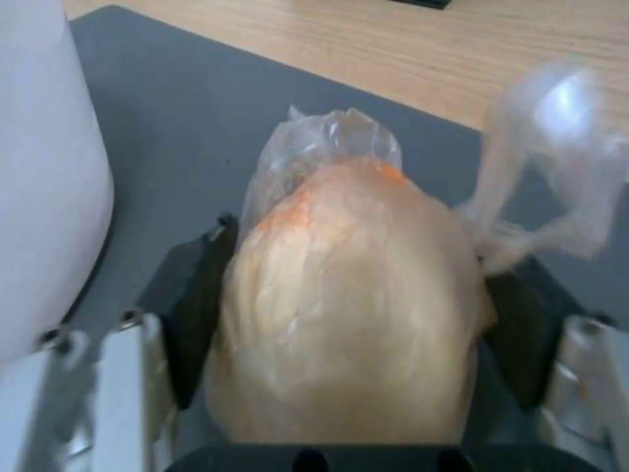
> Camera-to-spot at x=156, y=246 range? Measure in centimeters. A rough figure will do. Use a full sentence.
The depth of the spot at x=156, y=246 is 15cm.
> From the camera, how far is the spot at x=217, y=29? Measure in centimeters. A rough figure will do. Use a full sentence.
The camera's distance to the spot at x=217, y=29 comes out to 32cm.
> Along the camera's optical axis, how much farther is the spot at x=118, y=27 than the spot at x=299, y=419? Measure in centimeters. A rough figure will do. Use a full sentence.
The offset in depth of the spot at x=118, y=27 relative to the spot at x=299, y=419 is 26cm.
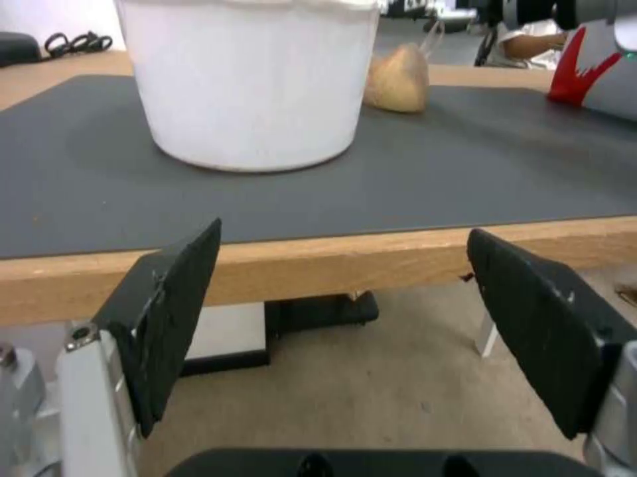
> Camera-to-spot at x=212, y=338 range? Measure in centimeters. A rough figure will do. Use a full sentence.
The depth of the spot at x=212, y=338 is 107cm.
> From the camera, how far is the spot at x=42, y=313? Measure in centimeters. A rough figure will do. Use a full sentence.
The camera's distance to the spot at x=42, y=313 comes out to 18cm.
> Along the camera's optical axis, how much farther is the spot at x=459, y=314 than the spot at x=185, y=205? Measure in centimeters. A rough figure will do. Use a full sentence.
The offset in depth of the spot at x=459, y=314 relative to the spot at x=185, y=205 is 116cm.
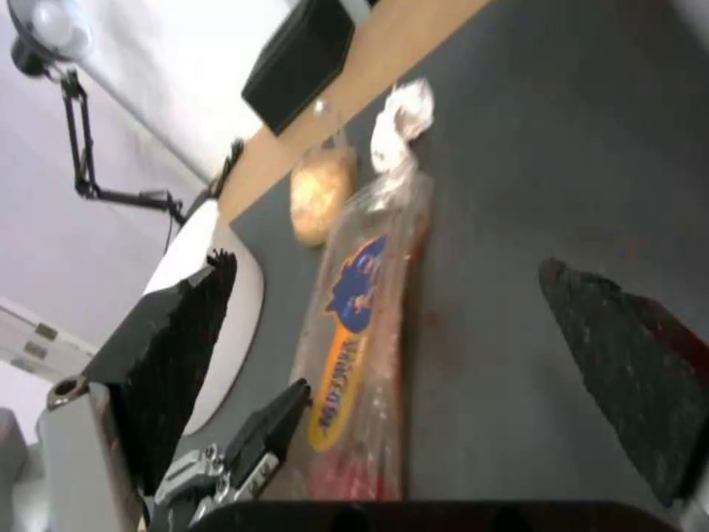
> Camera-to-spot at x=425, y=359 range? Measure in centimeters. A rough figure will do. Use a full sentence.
The depth of the spot at x=425, y=359 is 25cm.
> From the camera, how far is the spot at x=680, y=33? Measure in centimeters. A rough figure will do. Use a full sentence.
The camera's distance to the spot at x=680, y=33 comes out to 21cm.
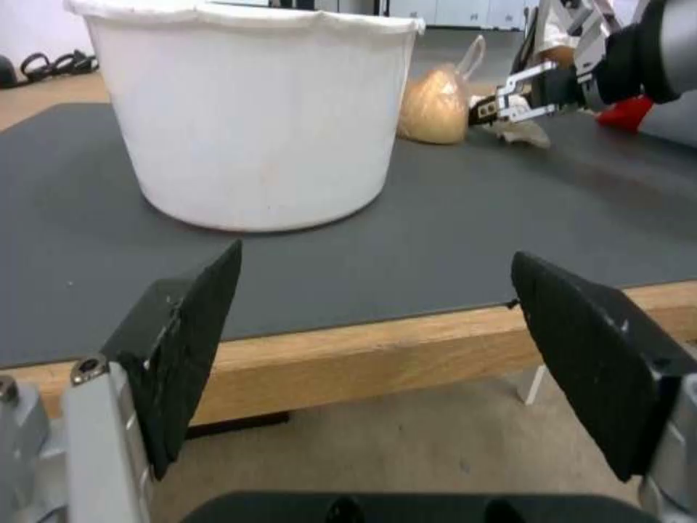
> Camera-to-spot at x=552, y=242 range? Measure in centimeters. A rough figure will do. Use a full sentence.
The depth of the spot at x=552, y=242 is 24cm.
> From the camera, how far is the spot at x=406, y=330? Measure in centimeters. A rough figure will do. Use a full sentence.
The camera's distance to the spot at x=406, y=330 comes out to 17cm.
